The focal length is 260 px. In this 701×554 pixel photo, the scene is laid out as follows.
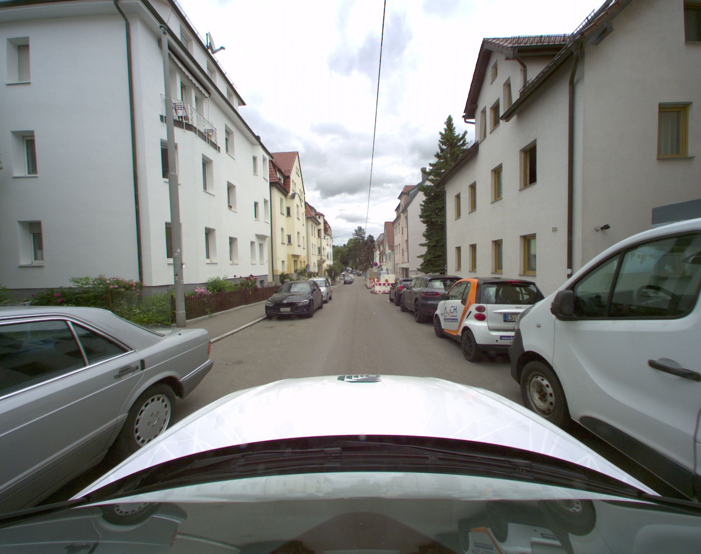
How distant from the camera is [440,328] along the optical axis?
6627 millimetres

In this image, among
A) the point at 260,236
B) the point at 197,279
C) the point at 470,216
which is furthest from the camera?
the point at 260,236

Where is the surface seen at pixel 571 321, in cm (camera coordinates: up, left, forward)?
(-41, -194, 234)

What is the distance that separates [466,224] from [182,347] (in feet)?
44.5

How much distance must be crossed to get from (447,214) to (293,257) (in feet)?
63.0

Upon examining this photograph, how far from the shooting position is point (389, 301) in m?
16.9

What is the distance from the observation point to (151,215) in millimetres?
9554

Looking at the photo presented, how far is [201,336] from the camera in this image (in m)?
3.24

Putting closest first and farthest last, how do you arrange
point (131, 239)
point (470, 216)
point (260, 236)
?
point (131, 239) < point (470, 216) < point (260, 236)

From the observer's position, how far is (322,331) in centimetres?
745

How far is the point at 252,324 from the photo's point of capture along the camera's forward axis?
29.5ft

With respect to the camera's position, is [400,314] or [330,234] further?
[330,234]

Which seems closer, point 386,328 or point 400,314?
point 386,328

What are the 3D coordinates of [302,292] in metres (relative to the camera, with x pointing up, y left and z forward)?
(-0.70, 2.16, 10.68)

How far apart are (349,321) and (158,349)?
6703mm

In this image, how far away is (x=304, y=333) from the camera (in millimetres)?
7317

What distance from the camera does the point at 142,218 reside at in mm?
9444

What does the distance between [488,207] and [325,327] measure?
8.61 metres

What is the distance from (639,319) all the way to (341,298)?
18.3 meters

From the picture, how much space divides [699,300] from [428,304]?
6.89 m

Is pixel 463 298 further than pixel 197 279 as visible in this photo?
No

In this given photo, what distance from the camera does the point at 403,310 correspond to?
1167 centimetres

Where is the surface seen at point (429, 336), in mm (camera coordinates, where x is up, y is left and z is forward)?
(-1548, -1910, 6743)
